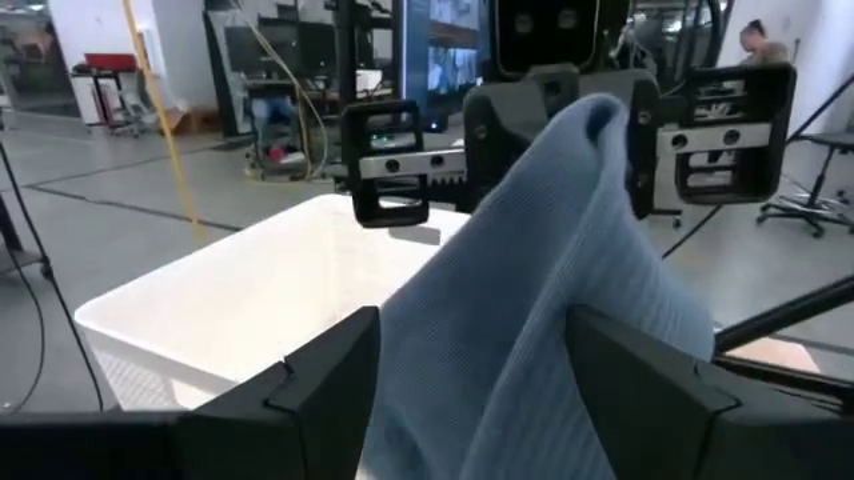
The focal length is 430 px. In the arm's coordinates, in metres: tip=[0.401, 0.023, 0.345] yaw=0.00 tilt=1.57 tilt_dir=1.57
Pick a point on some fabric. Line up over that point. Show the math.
Fabric: at (561, 307)
Spot straight below the gripper: (462, 412)
Offset right in the picture ≈ 0.022 m
Offset up in the picture ≈ -0.001 m
Picture right, in the arm's axes = (cos(yaw), sin(yaw)) = (cos(0.00), sin(0.00)) = (1.000, 0.000)
Picture up, in the arm's axes = (-sin(yaw), cos(yaw)) = (0.000, 1.000)
Move = offset right · picture right + offset up · picture up = 0.022 · (1.000, 0.000) + (-0.001) · (0.000, 1.000) = (0.022, -0.001) m
Target = tip + move = (0.401, 0.023) + (0.022, -0.001) = (0.423, 0.022) m
Length of the move = √(0.022² + (-0.001)²) = 0.022 m
Lined up before moving (within 0.02 m)? 0.022 ≥ 0.02, so no
